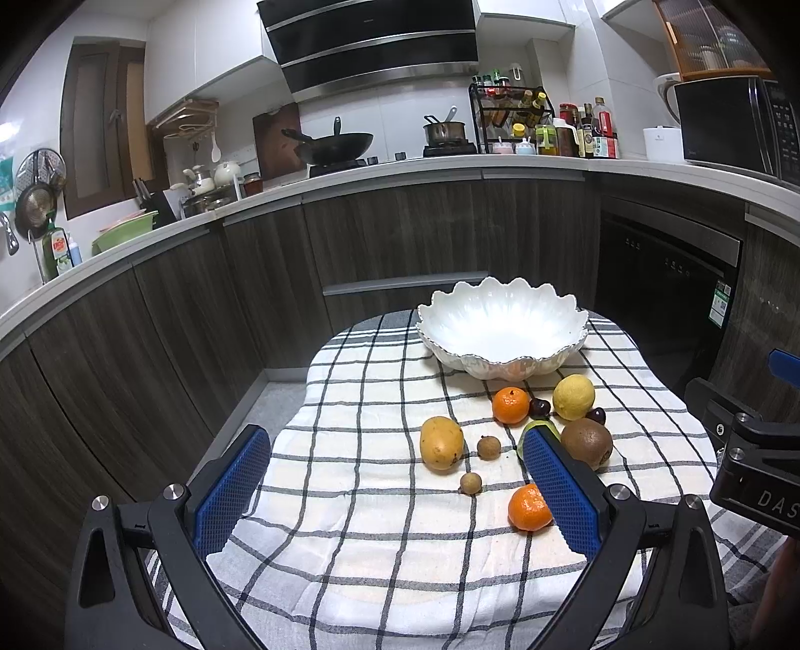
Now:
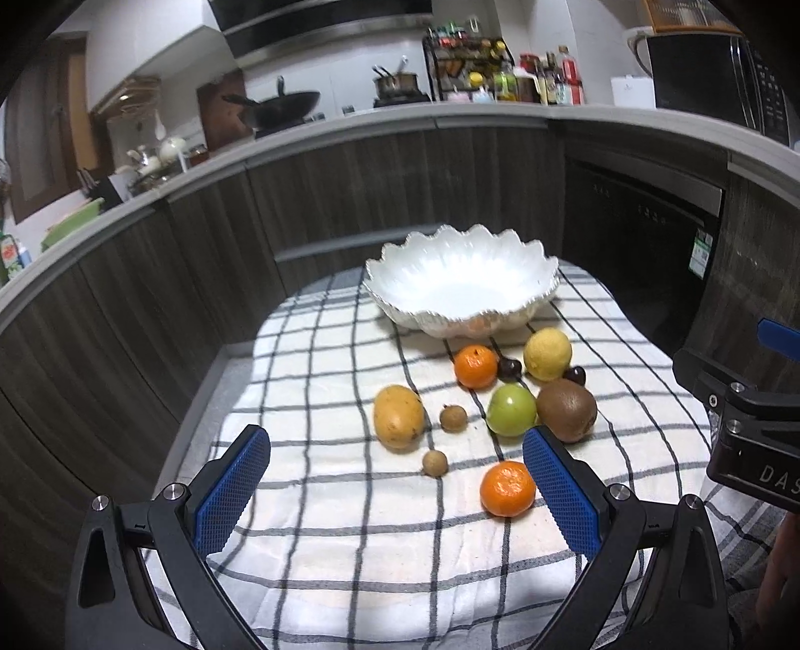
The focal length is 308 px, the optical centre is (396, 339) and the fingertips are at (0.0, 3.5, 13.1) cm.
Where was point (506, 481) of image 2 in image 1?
[531, 499]
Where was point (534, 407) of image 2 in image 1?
[559, 441]
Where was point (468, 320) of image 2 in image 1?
[507, 365]
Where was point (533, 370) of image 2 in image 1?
[560, 410]
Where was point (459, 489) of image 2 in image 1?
[490, 507]
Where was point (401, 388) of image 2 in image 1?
[446, 419]
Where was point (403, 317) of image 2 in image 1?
[450, 358]
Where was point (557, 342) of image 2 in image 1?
[583, 386]
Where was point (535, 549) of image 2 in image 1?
[551, 561]
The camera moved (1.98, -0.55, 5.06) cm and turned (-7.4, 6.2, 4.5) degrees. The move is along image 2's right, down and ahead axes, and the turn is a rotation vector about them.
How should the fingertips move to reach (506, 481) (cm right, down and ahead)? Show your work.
Match in image 1: (531, 499)
Lens distortion: too large to triangulate
Depth ≈ 20.3 cm
Right of the camera ≈ 8.2 cm
Down from the camera ≈ 10.7 cm
From the fingertips = (right, down, depth) − fingertips = (8.2, 10.7, 20.3) − (0.0, 3.5, 13.1) = (8.2, 7.2, 7.2) cm
Between the fingers? no
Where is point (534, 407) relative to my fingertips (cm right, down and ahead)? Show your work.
Match in image 1: (559, 441)
Lens distortion: too large to triangulate
Depth ≈ 25.3 cm
Right of the camera ≈ 12.5 cm
Down from the camera ≈ 6.1 cm
From the fingertips = (right, down, depth) − fingertips = (12.5, 6.1, 25.3) − (0.0, 3.5, 13.1) = (12.5, 2.6, 12.2) cm
Between the fingers? no
